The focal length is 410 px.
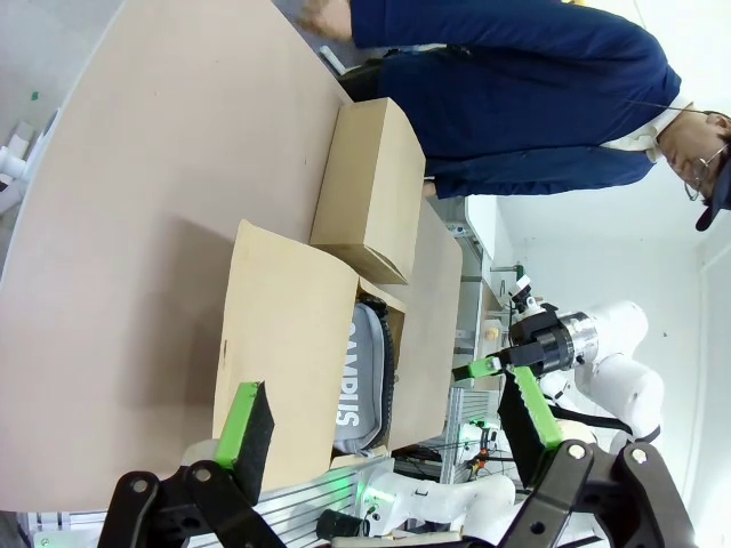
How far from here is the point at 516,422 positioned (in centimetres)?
12.2

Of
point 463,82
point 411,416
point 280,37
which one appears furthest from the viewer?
point 411,416

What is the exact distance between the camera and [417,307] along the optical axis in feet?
3.120

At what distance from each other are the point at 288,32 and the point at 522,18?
38.9 centimetres

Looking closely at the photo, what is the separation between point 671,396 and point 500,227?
7.129 feet

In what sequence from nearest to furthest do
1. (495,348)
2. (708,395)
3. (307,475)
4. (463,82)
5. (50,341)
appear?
(50,341) < (307,475) < (463,82) < (495,348) < (708,395)

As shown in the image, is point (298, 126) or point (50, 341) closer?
point (50, 341)

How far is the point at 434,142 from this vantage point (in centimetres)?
91.3

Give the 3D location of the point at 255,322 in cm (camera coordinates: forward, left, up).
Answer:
(35.4, 9.7, -3.7)

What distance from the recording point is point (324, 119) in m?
0.584

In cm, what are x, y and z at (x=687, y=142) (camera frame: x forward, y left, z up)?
(62.4, -65.0, 27.9)

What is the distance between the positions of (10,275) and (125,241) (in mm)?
111

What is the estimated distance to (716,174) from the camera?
59.4 centimetres

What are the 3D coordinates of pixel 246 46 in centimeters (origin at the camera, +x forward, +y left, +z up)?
(42.6, 14.2, 27.9)

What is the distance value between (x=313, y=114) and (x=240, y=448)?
0.537 meters

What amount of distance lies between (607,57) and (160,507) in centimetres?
84.9

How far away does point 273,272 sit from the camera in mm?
378

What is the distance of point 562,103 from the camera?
0.710 metres

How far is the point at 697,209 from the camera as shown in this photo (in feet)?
8.322

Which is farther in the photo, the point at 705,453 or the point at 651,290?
the point at 651,290

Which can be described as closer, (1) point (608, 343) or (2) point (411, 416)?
(1) point (608, 343)

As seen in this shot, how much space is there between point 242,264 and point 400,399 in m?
0.626

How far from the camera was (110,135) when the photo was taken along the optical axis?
292mm
